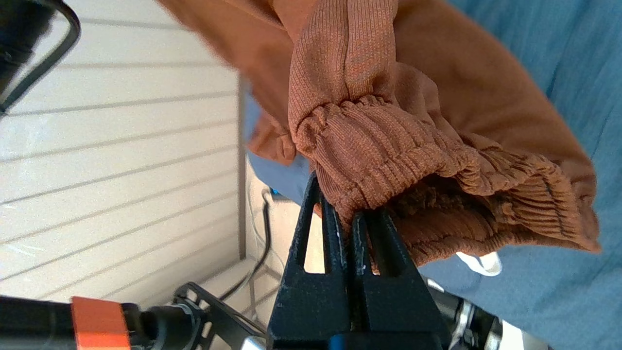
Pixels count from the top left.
Say which is nearer to the lens: the spot at 572,121 or the spot at 152,330. -> The spot at 572,121
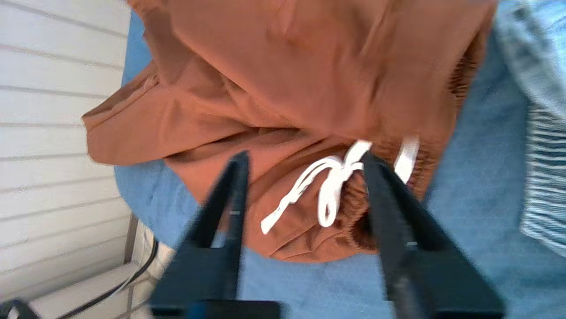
Say which is nearer to the lens: the spot at 111,260 or the spot at 519,34. -> The spot at 519,34
